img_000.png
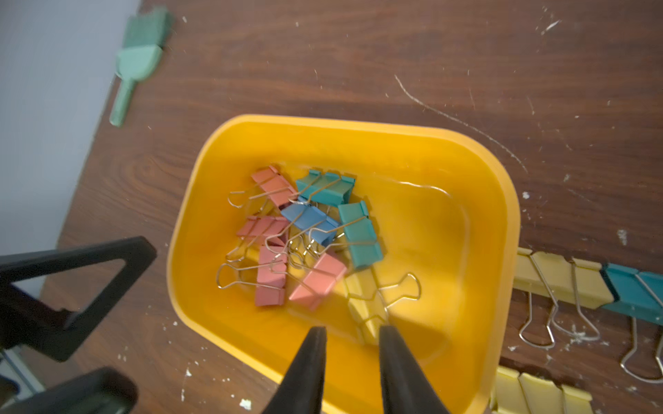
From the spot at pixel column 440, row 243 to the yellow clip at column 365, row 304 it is 0.077 meters.
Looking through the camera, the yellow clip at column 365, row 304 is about 0.195 meters away.
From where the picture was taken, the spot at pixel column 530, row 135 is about 0.184 meters away.
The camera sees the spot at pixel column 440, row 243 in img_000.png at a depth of 0.186 meters.
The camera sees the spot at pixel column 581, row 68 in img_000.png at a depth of 0.181 meters.
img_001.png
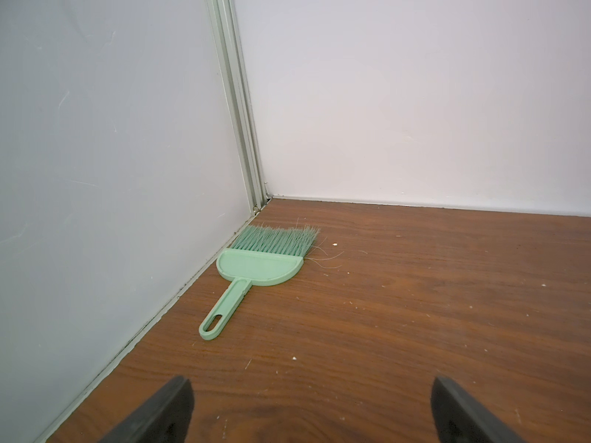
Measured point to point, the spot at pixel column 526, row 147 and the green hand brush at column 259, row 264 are 0.429 meters apart.
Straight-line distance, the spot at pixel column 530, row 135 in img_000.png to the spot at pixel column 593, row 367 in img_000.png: 0.153 meters.
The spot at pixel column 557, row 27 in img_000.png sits 0.192 meters from the camera.
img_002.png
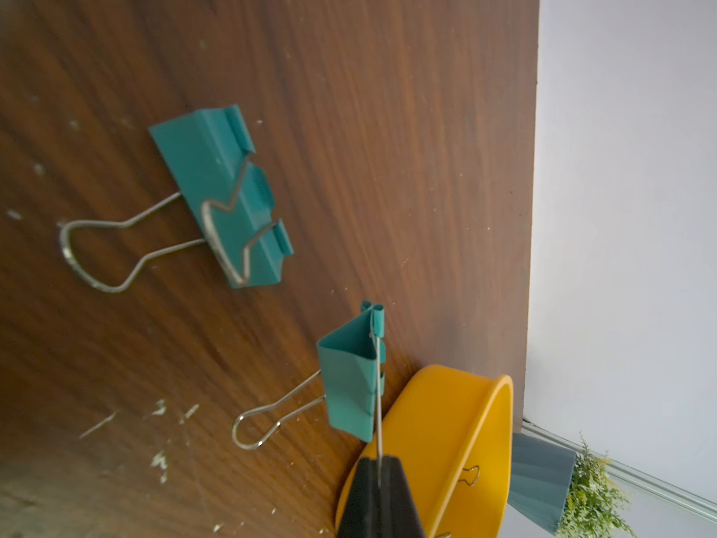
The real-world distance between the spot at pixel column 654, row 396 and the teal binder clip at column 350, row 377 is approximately 0.710 meters.
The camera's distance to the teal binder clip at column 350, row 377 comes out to 0.102 meters.
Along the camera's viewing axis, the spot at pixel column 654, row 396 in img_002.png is 0.509 meters out.
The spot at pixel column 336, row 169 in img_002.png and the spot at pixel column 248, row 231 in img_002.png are 0.064 meters apart.
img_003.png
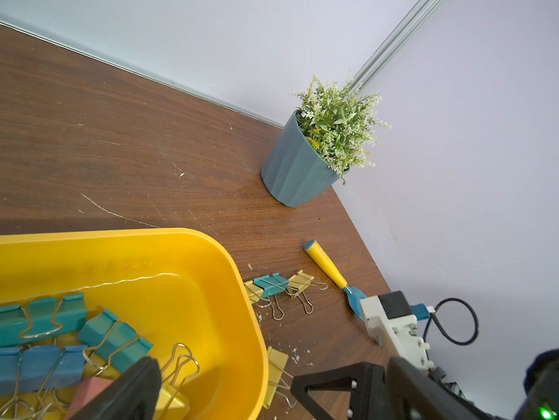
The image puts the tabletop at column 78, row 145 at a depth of 0.268 meters.
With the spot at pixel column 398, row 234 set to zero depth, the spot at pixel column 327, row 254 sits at -0.137 meters.
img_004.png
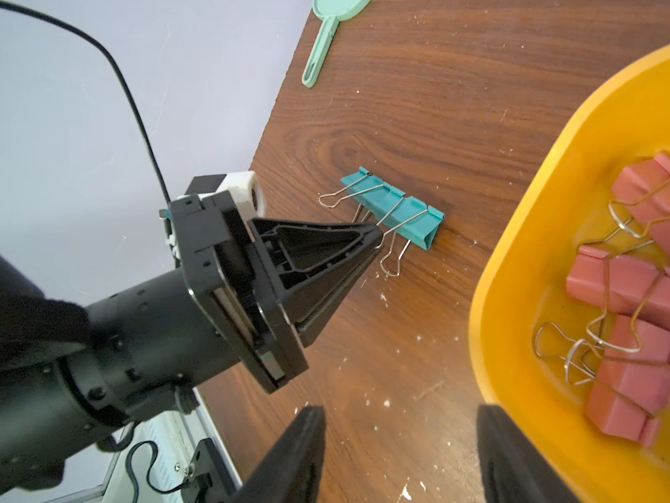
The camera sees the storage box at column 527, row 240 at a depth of 0.134 meters.
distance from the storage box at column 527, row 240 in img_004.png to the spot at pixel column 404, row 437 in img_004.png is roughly 0.157 meters
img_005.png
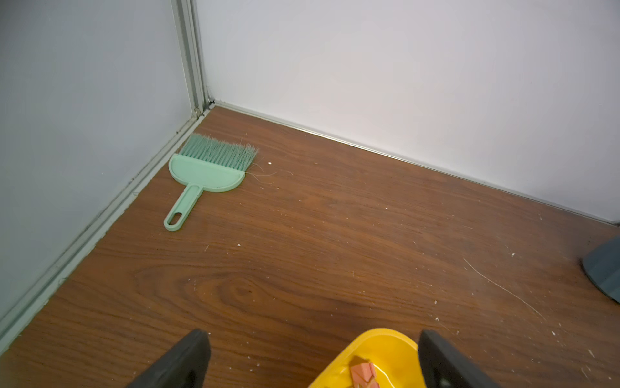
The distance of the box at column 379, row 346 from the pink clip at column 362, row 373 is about 0.035 meters.
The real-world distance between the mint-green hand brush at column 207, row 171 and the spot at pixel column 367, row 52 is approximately 0.368 meters.
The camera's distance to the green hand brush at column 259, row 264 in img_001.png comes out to 0.336 meters.
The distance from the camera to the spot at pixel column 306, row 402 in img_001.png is 0.189 meters.
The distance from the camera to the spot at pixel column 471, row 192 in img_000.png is 0.160 meters.
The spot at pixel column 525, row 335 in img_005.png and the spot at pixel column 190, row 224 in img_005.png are 0.523 meters apart.
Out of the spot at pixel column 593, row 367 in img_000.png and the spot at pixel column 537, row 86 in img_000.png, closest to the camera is the spot at pixel column 593, row 367 in img_000.png.
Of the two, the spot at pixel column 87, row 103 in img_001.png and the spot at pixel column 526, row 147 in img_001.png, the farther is the spot at pixel column 526, row 147 in img_001.png.
